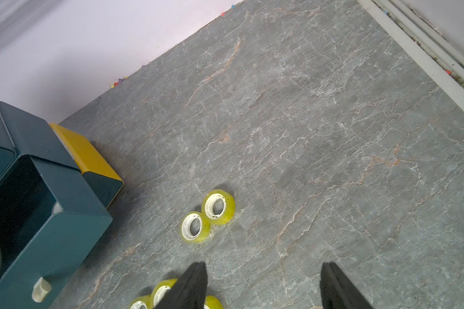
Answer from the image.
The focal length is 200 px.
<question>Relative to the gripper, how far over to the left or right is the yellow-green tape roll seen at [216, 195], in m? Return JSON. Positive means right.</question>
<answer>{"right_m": -0.069}</answer>
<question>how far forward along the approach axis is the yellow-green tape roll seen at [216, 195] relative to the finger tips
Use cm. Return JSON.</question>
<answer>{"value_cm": 19.2}</answer>
